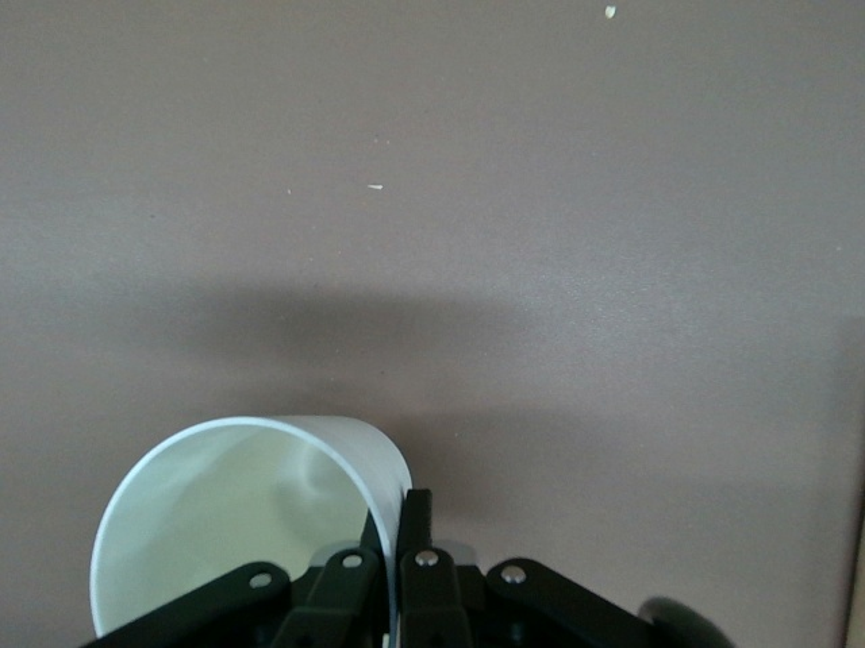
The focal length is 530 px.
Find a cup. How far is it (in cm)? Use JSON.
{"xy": [235, 492], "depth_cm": 17.2}
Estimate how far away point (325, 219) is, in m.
0.231
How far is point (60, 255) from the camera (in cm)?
23.8
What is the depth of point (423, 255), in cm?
22.9
